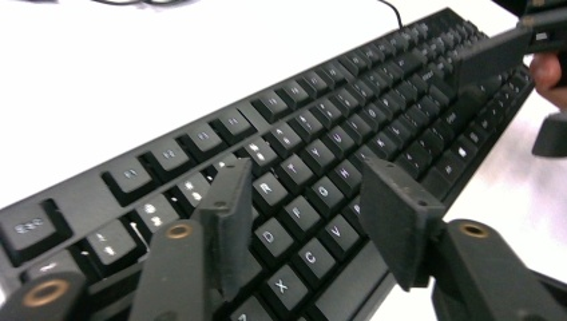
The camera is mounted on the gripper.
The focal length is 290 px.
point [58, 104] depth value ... 6.2 inches
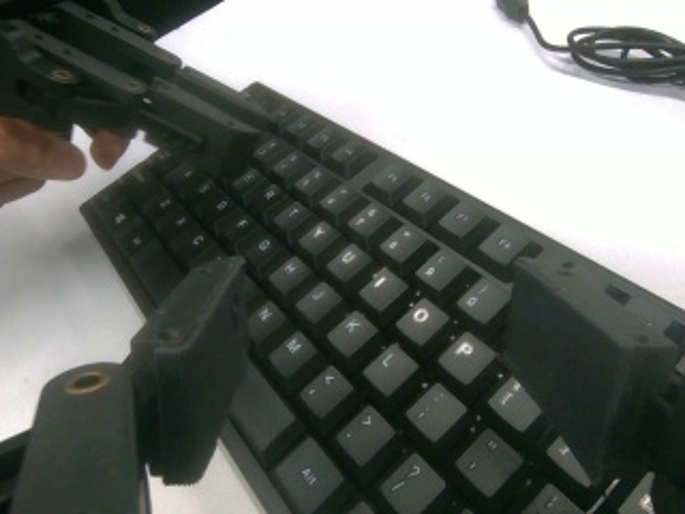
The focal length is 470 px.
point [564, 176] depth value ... 8.1 inches
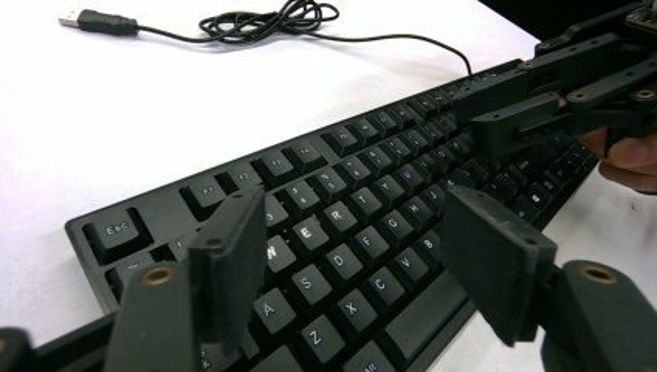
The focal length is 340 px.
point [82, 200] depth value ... 6.1 inches
